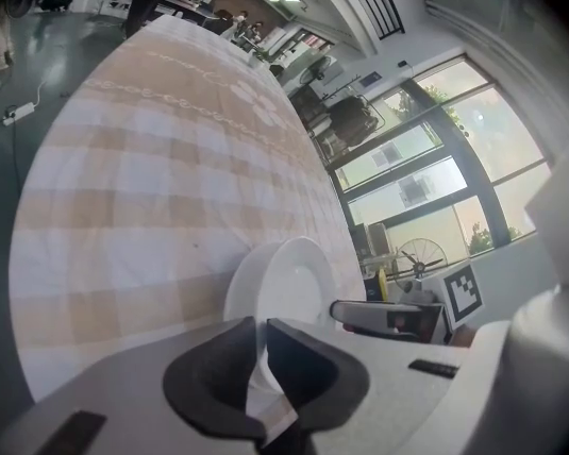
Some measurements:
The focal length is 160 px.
Let me know whether the spot at pixel [230, 177] is farther from the camera than 37 cm. Return a boolean.
False
Is the plate at pixel [289, 282] further away from the camera than the spot at pixel [310, 174]? Return a boolean.
False
Estimate how far from the lens the spot at pixel [278, 155] is.
~29.0 cm.
Tell me the distance between the camera and the spot at pixel [312, 122].
~354.5 cm.
Estimate how far from the lens the spot at pixel [316, 266] is.
~17.2 cm.
Give the depth of the spot at pixel [344, 186] relative to the camera.
~336.9 cm.
Estimate, in the real 3D scene, the distance from the spot at pixel [316, 266] to the plate at pixel [289, 282].
~4.1 cm.
